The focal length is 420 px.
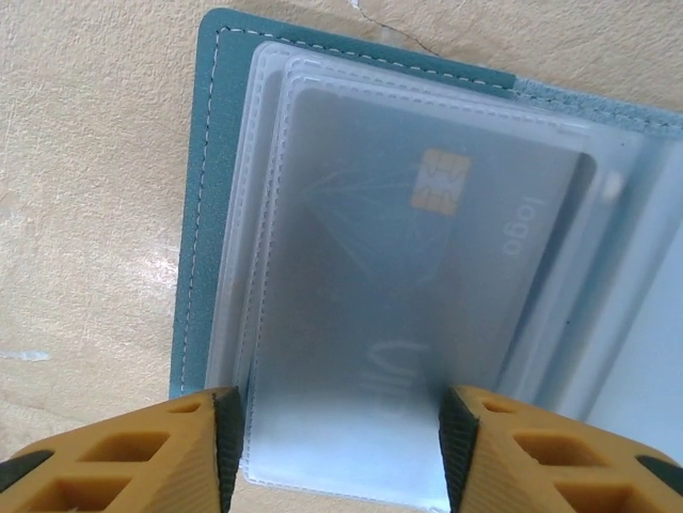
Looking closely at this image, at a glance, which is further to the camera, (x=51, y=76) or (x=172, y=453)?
(x=51, y=76)

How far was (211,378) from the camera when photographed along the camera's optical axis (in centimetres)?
10.0

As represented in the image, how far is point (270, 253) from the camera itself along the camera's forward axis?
0.088 metres

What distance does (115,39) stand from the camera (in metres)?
0.086

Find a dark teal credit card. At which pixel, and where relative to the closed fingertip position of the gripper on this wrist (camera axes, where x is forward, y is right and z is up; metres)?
(427,257), offset (-0.010, 0.017, 0.033)

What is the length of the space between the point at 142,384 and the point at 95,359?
0.014m

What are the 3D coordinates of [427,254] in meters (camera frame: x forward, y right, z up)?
(0.084, 0.018, 0.000)

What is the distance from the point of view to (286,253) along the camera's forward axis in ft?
0.285

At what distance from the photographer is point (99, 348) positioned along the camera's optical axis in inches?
4.35

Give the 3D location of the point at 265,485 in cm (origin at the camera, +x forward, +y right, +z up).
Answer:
(11.8, -2.1, -6.6)

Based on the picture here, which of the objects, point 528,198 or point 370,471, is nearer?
point 528,198

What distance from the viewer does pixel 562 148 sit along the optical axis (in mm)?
75

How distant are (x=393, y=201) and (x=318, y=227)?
0.016 metres

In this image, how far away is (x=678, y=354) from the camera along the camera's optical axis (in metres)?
0.084

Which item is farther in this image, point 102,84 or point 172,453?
point 102,84

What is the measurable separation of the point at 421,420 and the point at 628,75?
0.266 ft

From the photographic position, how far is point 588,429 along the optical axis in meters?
0.070

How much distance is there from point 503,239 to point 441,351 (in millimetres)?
27
